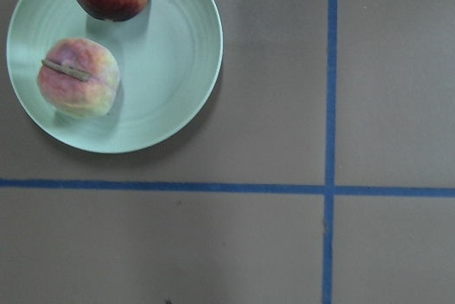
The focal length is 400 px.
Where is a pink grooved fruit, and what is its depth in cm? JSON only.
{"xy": [88, 98], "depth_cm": 37.0}
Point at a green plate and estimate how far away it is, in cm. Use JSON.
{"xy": [166, 49], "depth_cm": 43.2}
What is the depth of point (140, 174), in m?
0.432
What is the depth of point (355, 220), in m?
0.419
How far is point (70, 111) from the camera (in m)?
0.379
